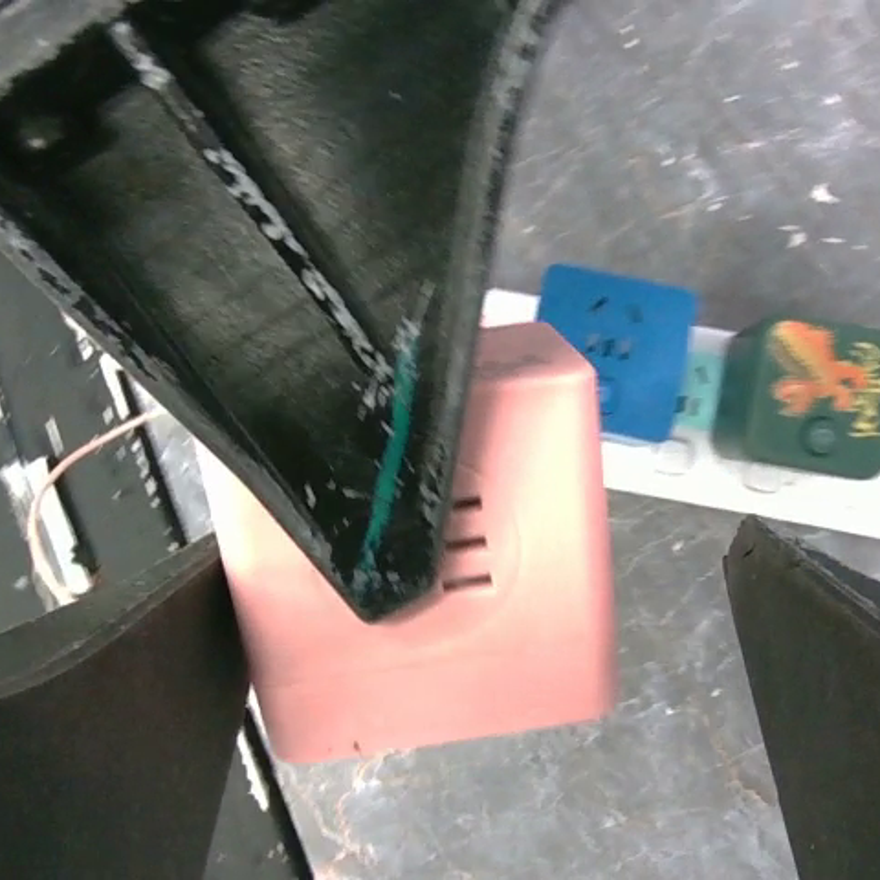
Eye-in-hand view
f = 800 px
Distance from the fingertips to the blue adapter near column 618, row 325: 16.3 cm.
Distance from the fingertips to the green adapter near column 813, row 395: 18.7 cm.
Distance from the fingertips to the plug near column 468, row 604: 2.8 cm.
